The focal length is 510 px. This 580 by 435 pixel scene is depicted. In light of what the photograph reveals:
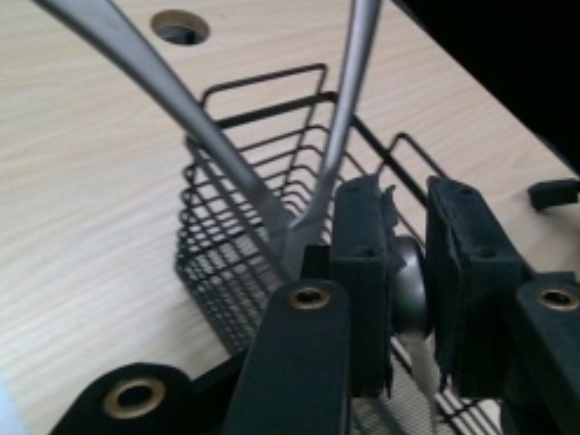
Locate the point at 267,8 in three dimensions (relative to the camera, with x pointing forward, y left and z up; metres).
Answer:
(0.488, 0.021, 0.203)

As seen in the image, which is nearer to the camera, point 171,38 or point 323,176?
point 323,176

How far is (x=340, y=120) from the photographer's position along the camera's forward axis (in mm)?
228

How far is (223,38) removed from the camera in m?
0.448

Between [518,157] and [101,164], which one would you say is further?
[518,157]

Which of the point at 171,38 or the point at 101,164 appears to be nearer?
the point at 101,164

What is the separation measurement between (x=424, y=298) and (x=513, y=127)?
0.443m

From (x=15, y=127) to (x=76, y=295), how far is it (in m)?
0.130

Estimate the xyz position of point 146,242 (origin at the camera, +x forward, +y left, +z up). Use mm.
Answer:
(323, 86, -14)

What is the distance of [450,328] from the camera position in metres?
0.081

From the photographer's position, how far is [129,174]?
13.72 inches

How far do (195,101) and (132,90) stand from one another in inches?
8.49

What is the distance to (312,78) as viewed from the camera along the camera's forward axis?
0.443m

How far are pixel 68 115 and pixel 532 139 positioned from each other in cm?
40.2

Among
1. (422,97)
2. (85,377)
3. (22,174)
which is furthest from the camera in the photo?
(422,97)

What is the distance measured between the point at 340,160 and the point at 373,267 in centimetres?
15.8

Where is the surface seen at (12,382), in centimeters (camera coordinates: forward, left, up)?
(26.8, 13.2, -7.9)

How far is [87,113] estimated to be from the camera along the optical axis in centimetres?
37.0

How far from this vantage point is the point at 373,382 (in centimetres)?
8.1

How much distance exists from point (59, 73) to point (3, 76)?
3.4 cm

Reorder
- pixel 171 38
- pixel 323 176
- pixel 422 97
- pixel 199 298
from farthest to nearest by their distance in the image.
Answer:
pixel 422 97 > pixel 171 38 > pixel 199 298 > pixel 323 176

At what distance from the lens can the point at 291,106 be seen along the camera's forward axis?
0.237 meters

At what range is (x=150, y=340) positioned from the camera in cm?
29.1
